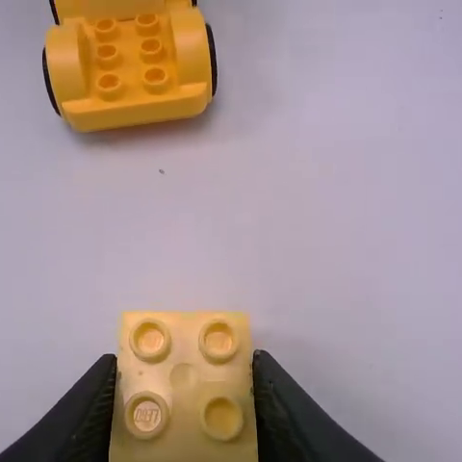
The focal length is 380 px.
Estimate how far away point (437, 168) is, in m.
0.134
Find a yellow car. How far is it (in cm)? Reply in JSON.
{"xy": [126, 63], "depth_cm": 13.6}
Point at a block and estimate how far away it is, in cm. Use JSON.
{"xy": [184, 399], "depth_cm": 8.4}
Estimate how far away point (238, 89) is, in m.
0.157
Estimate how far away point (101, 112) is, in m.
0.130
